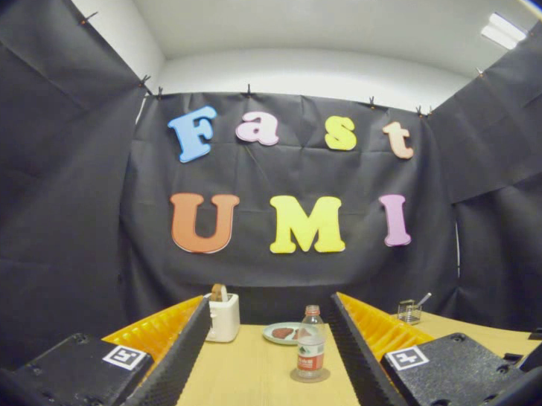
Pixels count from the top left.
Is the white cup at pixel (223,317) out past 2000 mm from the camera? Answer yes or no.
No.
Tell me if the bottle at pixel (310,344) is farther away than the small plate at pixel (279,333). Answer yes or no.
No.
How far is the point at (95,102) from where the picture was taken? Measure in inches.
I'd say 33.2 in.
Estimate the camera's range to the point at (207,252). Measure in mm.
That's 1020 mm.
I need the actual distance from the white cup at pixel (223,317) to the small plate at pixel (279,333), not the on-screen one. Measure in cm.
It's about 23.7 cm.
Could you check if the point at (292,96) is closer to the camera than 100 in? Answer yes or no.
Yes.
